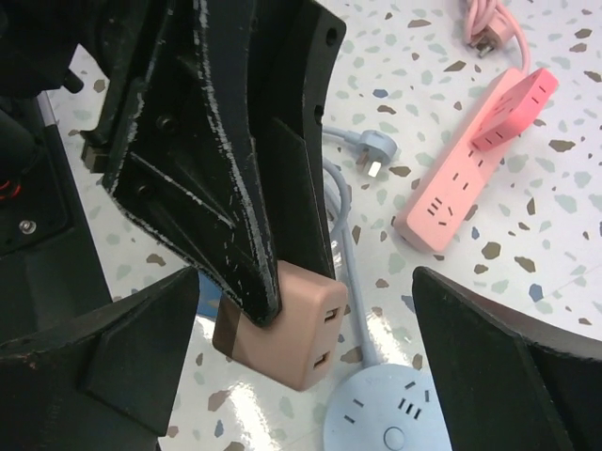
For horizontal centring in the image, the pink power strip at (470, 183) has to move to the left.
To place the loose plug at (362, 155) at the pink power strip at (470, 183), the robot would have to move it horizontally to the right in the image.
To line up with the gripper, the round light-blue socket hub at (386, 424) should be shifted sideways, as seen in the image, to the left.
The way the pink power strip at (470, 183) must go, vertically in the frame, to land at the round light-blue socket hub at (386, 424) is down.
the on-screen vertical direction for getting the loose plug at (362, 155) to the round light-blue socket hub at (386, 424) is down
